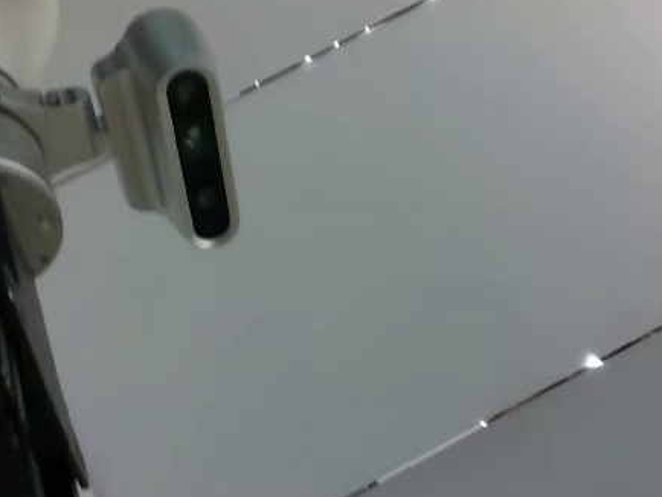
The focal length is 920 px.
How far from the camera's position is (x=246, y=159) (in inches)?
32.24

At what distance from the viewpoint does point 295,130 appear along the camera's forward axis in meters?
0.823

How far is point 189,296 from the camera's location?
2.738 ft

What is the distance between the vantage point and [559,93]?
2.855ft

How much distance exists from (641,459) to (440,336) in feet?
0.703

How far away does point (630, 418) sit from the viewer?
33.08 inches

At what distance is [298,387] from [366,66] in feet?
1.001

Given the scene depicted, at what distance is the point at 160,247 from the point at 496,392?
364mm

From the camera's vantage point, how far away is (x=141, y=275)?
2.694 ft

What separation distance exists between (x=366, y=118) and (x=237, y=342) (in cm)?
23.7

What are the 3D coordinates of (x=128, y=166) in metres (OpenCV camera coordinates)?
(-0.087, -0.035, 0.398)

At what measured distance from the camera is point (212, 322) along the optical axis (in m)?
0.844

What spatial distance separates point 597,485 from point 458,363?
18.4 centimetres

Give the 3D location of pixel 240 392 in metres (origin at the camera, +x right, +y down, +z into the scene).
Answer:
(-0.086, 0.136, 0.864)

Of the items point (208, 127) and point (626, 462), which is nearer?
point (208, 127)

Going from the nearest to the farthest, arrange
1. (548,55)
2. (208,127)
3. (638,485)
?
(208,127) < (638,485) < (548,55)

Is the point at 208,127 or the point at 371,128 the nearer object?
the point at 208,127

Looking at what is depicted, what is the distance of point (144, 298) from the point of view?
826mm

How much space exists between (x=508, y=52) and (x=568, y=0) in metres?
0.071

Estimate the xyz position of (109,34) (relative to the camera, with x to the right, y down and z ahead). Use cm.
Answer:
(-18.3, -17.6, 77.3)

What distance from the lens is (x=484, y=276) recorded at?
2.929ft

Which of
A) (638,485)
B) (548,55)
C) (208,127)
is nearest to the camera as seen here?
(208,127)
